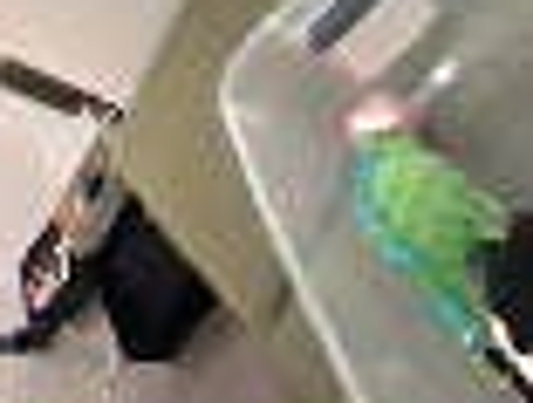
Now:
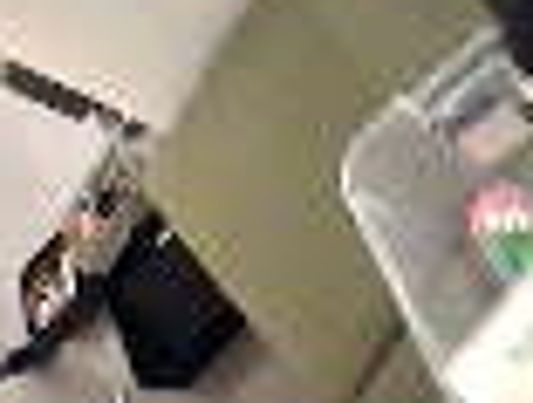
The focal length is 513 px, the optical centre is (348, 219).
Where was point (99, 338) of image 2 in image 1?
[92, 320]
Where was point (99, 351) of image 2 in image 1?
[92, 333]
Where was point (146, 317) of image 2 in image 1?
[133, 297]
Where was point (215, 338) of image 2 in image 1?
[192, 312]
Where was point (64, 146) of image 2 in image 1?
[61, 142]
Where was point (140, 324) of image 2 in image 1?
[127, 304]
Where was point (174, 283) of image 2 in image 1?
[156, 263]
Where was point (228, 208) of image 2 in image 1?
[176, 164]
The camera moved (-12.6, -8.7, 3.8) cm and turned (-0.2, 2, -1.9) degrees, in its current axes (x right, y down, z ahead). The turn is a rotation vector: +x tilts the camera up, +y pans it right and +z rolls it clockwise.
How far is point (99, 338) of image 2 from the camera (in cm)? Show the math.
In image 1: (92, 320)
Lens distortion: too large to triangulate
Estimated depth ≈ 163.0 cm
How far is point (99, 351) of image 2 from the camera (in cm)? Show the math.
In image 1: (92, 333)
Lens distortion: too large to triangulate
Estimated depth ≈ 161.5 cm
